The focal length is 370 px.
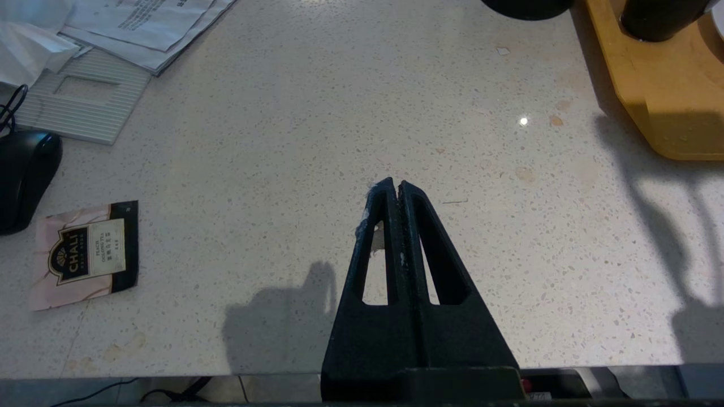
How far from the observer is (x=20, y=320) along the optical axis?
32.6cm

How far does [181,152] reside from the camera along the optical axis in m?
0.389

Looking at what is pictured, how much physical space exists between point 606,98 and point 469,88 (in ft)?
0.499

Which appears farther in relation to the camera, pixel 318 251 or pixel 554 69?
pixel 554 69

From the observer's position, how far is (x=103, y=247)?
350 mm

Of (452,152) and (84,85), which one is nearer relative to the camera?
(452,152)

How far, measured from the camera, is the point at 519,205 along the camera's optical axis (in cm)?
35.5

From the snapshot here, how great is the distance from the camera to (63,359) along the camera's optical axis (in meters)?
0.311

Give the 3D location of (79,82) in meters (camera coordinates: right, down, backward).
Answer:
(-0.341, -0.152, -0.435)

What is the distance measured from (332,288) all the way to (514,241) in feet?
0.571

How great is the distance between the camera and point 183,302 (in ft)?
1.072

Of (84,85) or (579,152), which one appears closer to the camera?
(579,152)

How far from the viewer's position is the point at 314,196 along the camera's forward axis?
0.363 m

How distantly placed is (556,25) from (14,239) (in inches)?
25.56

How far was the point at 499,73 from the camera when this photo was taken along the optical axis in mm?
423

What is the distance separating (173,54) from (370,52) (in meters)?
0.237

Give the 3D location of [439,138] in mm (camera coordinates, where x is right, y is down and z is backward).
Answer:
(81, -74, -387)

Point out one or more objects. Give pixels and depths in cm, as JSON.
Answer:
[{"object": "black mouse", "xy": [22, 175], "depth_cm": 35.6}, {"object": "tea sachet", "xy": [84, 254], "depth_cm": 34.7}]
